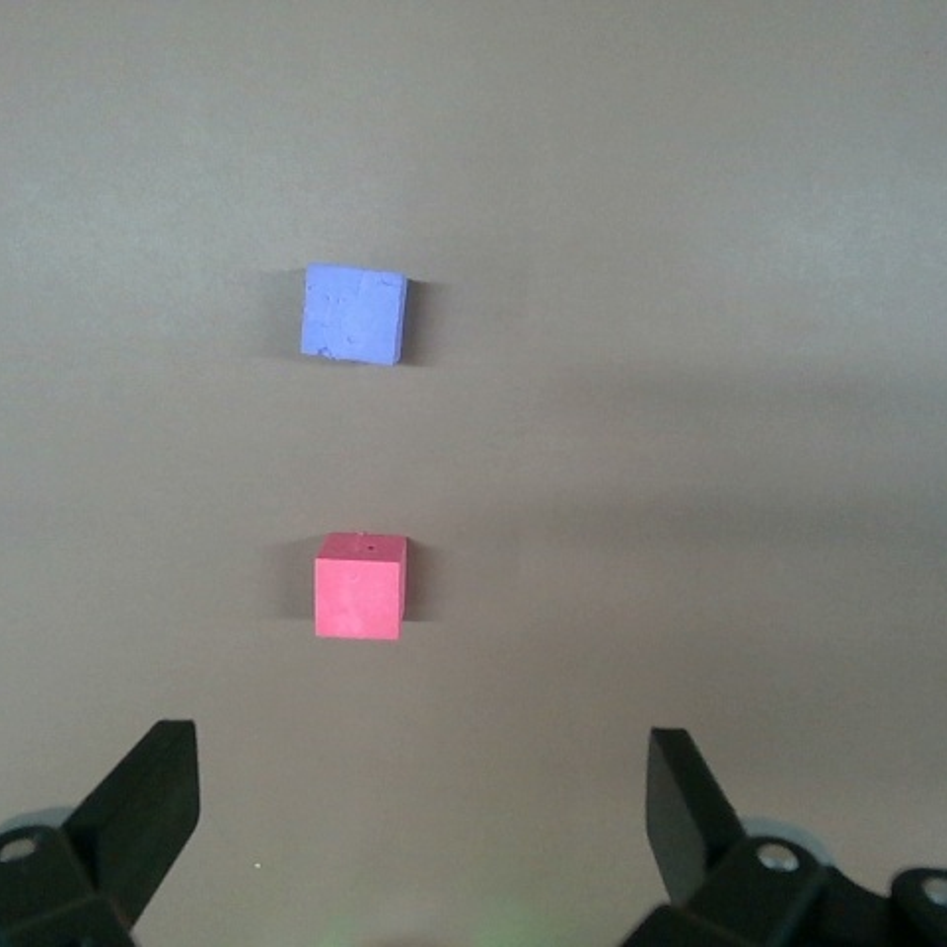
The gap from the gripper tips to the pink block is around 14.9 inches.
